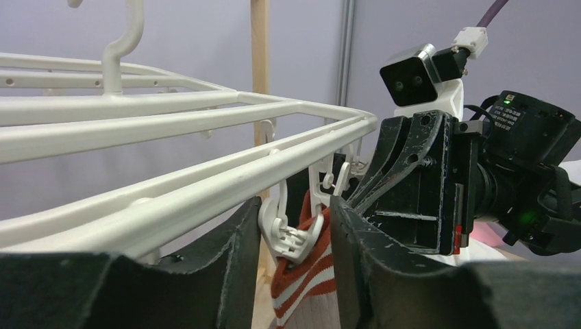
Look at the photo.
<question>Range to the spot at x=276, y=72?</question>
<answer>It's 78.3 cm away.</answer>
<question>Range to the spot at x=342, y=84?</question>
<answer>It's 99.3 cm away.</answer>
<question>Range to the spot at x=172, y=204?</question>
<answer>It's 9.4 cm away.</answer>
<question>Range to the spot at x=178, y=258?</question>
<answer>It's 7.4 cm away.</answer>
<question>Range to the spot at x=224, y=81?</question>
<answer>It's 66.8 cm away.</answer>
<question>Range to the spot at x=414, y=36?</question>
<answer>It's 81.5 cm away.</answer>
